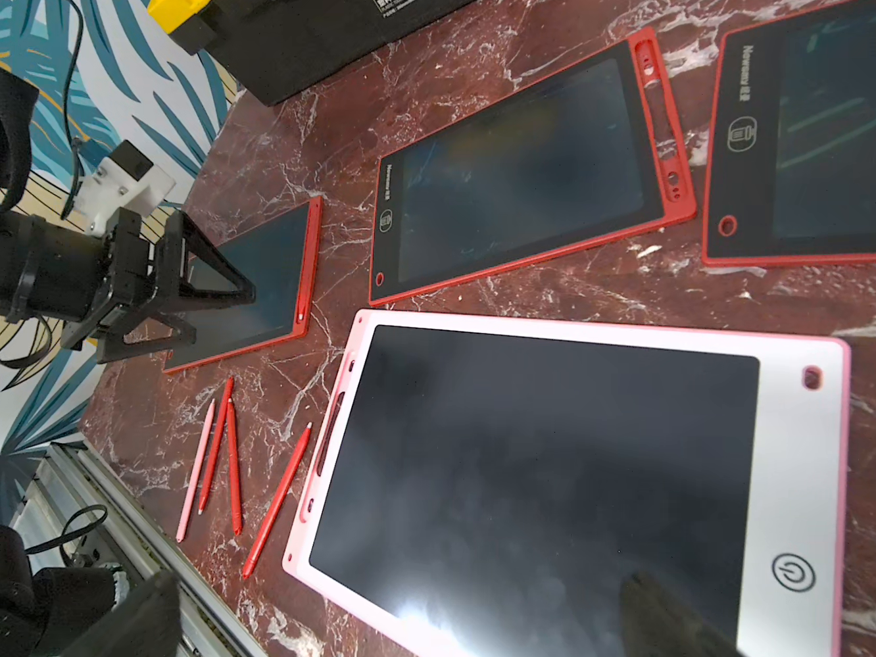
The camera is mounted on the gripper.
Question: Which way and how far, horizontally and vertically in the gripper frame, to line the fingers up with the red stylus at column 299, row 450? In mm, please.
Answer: 77 to the left, 138 down

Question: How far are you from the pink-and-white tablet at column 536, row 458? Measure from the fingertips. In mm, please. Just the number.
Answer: 168

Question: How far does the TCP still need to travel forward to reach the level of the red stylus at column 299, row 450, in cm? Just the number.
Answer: 21.1

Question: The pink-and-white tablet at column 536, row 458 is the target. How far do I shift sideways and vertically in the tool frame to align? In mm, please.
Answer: 76 to the right, 75 down

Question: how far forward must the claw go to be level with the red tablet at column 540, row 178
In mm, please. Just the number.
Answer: 258

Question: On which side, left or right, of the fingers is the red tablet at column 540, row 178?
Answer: right

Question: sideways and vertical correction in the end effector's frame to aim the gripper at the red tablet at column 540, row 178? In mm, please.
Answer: 97 to the right, 45 up

